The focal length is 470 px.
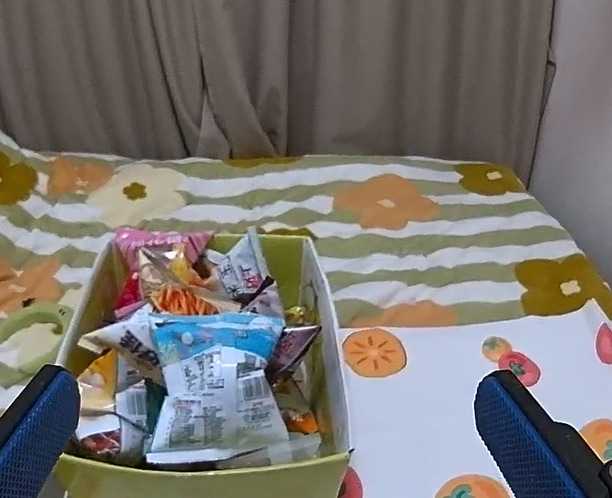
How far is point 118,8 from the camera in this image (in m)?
1.190

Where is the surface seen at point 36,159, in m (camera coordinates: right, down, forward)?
(-0.819, -0.274, 1.247)

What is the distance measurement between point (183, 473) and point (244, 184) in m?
1.060

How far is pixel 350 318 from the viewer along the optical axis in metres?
0.864

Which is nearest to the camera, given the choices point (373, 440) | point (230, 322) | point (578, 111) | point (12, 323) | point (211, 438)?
point (211, 438)

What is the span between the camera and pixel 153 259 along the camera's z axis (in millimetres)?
421

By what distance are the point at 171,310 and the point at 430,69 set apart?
130.2 cm

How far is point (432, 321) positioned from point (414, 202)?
466 mm

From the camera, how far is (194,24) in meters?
1.228

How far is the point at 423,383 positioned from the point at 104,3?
1.298m

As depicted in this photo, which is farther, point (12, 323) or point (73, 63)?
point (73, 63)

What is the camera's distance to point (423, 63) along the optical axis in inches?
55.36

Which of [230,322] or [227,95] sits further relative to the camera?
[227,95]

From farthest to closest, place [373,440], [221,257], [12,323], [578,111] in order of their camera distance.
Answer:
[578,111]
[12,323]
[221,257]
[373,440]

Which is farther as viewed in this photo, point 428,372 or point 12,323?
point 12,323

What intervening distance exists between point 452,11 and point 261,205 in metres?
0.888

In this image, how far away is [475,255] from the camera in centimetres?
105.1

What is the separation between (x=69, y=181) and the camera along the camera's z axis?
1233 mm

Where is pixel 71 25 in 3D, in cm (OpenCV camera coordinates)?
(-70.1, -67.6, 117.6)

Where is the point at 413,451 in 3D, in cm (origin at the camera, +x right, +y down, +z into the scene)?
(11.2, 20.6, 44.2)

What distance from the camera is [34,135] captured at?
1.323 metres

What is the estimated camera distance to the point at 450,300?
3.012 feet

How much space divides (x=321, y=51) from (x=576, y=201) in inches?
36.33
